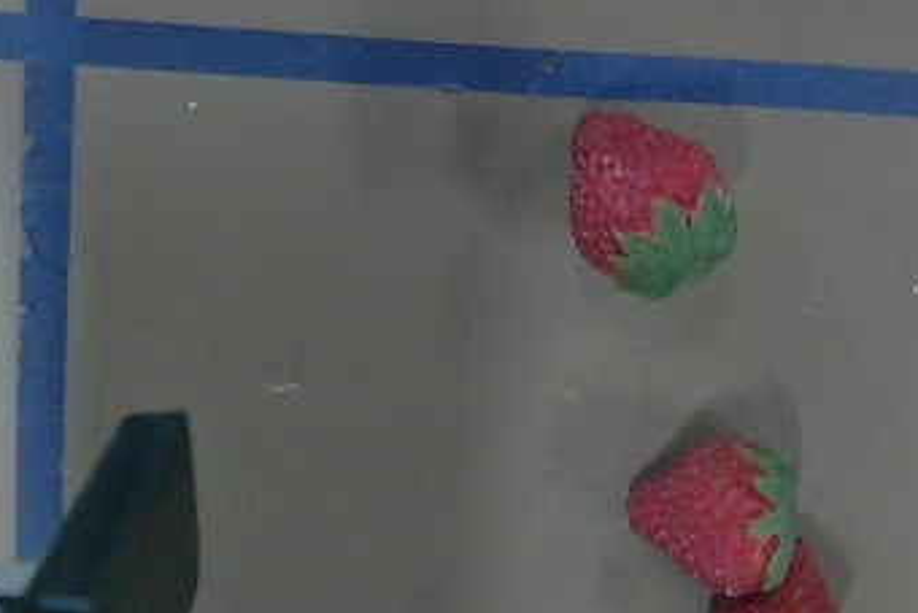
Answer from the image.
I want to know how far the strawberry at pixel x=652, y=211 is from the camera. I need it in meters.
about 0.242 m

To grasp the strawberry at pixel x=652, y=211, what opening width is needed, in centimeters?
about 3.1 cm

